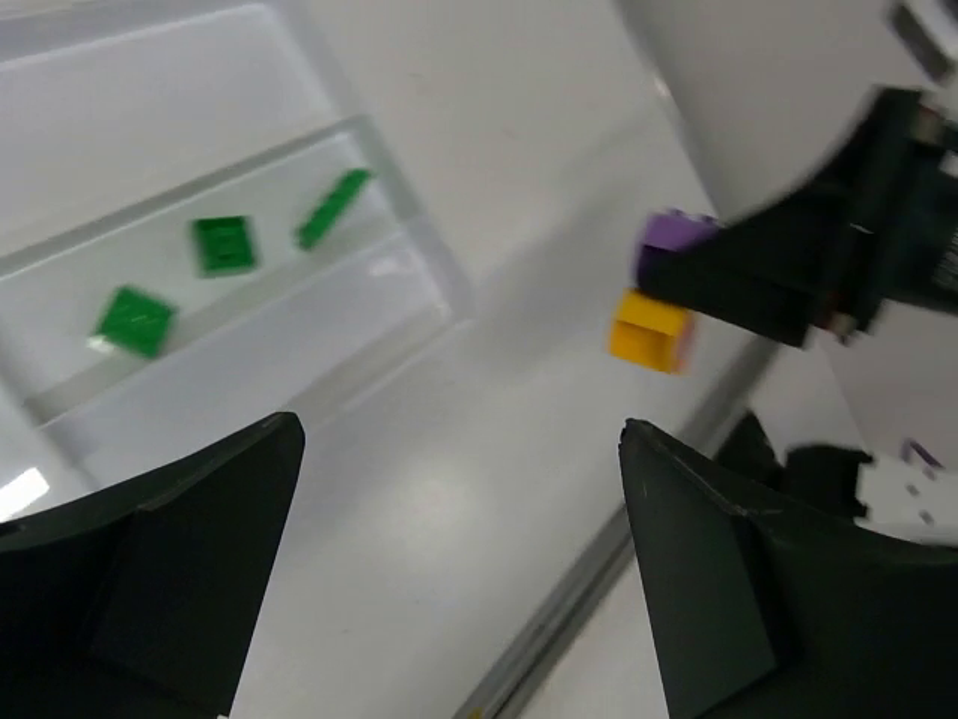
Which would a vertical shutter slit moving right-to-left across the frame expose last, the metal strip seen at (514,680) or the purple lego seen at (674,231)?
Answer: The metal strip.
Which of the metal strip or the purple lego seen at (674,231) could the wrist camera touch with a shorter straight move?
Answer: The purple lego.
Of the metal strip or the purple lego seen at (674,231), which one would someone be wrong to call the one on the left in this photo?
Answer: The purple lego.
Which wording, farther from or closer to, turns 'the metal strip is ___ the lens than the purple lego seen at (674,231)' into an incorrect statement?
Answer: Closer to.
